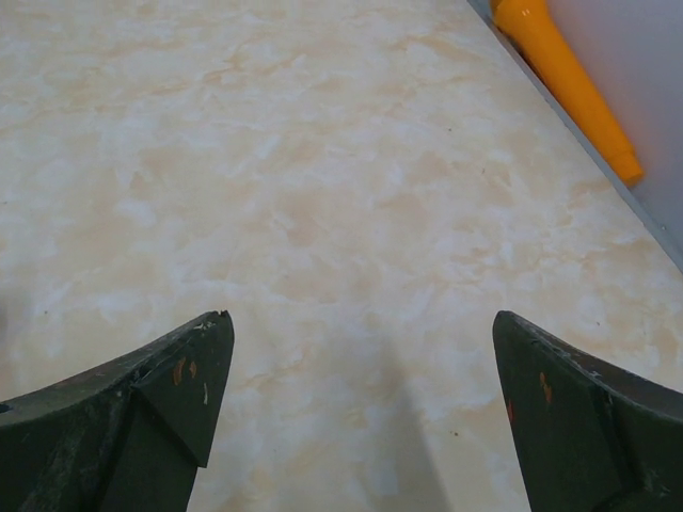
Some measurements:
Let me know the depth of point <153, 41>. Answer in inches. 13.9in
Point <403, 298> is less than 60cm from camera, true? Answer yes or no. yes
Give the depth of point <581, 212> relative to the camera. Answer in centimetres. 28.2cm
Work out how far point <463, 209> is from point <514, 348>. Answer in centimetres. 16.3cm
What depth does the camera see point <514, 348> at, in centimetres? 12.5cm
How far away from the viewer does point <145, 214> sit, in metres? 0.261m
